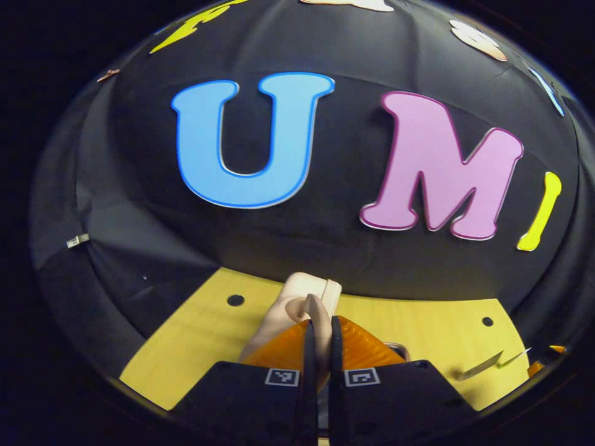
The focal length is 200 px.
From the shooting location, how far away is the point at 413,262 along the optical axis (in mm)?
416

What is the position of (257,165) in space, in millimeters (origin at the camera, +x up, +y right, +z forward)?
(118, -75, 345)

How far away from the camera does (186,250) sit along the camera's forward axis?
2.019 feet

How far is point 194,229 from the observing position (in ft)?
1.690

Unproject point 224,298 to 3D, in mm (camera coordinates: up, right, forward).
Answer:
(-266, -238, 560)

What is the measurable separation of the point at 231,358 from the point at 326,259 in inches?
14.85

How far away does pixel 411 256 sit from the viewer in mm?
406

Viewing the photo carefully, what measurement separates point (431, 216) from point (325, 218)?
22.2cm

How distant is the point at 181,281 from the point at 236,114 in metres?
0.665

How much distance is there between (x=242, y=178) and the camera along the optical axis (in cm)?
36.0

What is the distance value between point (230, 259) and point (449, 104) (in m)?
0.722

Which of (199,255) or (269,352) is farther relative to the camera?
(199,255)

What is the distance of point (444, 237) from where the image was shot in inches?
14.10

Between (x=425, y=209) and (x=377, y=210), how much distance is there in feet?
0.333

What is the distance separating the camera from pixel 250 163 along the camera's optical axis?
0.346m

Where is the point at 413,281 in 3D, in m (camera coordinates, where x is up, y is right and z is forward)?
(-0.185, 0.316, 0.457)

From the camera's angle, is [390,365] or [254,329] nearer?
[390,365]

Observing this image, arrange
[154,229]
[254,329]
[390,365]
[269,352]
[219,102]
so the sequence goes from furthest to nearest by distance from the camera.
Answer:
[154,229] → [254,329] → [219,102] → [269,352] → [390,365]

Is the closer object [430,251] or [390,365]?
[390,365]

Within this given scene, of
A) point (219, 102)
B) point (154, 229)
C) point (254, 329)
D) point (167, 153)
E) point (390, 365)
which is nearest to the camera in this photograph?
point (390, 365)

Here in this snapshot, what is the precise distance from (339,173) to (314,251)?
212 millimetres

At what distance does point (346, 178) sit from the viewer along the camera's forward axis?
341mm

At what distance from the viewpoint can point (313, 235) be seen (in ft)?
1.377
